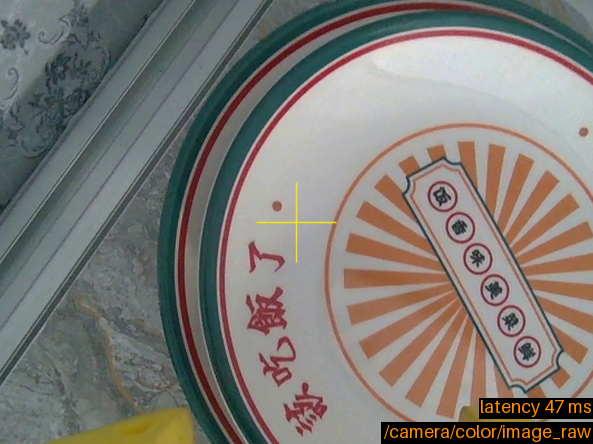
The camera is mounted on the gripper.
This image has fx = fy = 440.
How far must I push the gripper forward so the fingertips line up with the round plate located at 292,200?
68 mm
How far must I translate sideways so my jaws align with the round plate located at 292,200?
Left: 11 mm
